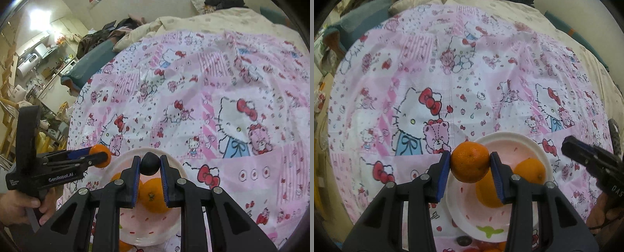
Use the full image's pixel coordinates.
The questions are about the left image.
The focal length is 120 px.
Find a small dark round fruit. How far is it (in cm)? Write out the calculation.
Location: (150, 163)
Edge pixels: (146, 176), (153, 153)
Apparent span = sqrt((153 - 146)^2 + (176 - 153)^2) = 24 px
Physical span ≈ 2.3 cm
Depth = focal length * physical span / apparent span = 120 * 2.3 / 24 = 11.5 cm
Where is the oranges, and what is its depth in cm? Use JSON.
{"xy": [153, 196], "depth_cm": 15.5}
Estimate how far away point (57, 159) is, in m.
0.16
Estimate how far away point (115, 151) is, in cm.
28.7
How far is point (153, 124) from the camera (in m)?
0.27
